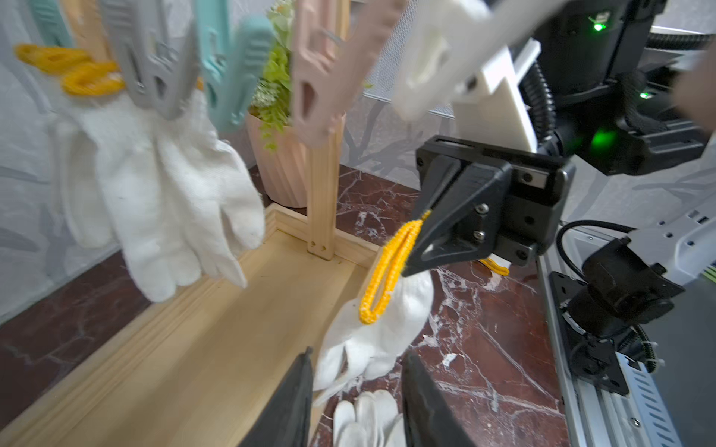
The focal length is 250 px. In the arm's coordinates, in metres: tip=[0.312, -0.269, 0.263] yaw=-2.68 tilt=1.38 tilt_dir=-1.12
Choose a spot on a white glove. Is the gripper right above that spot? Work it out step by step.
White glove: pixel (214, 199)
Where the gripper would land: below the picture
Offset right in the picture: about -0.114 m
Offset up in the picture: about 0.128 m
Picture right, in the arm's axes = (cos(yaw), sin(yaw)) = (cos(-2.68), sin(-2.68)) = (-0.895, -0.445)
Picture up, in the arm's axes = (-sin(yaw), cos(yaw)) = (0.445, -0.895)
Move = offset right * picture right + offset up * picture up = -0.114 * (-0.895, -0.445) + 0.128 * (0.445, -0.895) = (0.159, -0.064) m
New position = tip + move = (0.312, -0.269) + (0.159, -0.064) = (0.471, -0.333) m
Distance to move = sqrt(0.159^2 + (-0.064)^2) = 0.171 m
Lined up (within 0.02 m)? 0.171 >= 0.02, so no
